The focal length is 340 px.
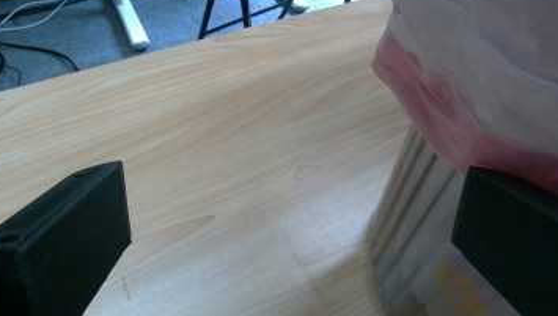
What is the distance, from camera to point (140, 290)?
18.5 centimetres

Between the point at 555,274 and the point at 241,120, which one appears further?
the point at 241,120

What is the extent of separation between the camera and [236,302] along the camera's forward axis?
186 millimetres

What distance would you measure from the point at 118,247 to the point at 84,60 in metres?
1.47

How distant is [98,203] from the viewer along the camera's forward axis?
0.07 meters

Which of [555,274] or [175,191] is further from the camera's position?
[175,191]

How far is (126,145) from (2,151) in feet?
0.30

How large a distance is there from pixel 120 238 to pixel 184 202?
145mm

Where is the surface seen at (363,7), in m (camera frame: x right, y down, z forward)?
(0.099, -0.178, 0.411)

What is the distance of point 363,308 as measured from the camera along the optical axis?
189mm

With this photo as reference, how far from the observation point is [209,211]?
0.724ft

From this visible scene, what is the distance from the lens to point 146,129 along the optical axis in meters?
0.26

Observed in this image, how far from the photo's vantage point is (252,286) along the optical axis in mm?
192

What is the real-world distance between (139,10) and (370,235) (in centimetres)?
168.6

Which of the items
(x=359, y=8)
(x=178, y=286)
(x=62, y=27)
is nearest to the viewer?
(x=178, y=286)

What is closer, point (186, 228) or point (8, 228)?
point (8, 228)

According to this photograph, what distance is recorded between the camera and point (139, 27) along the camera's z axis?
55.27 inches

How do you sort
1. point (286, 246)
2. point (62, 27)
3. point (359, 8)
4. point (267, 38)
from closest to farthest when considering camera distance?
point (286, 246) < point (267, 38) < point (359, 8) < point (62, 27)

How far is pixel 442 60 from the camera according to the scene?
9.5 centimetres

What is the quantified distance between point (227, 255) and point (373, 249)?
88 mm

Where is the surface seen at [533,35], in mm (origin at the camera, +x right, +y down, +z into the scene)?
(53, -26, 75)

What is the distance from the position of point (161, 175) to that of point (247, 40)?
18.3 centimetres

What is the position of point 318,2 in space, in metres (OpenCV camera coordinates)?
(0.187, -0.751, 1.674)
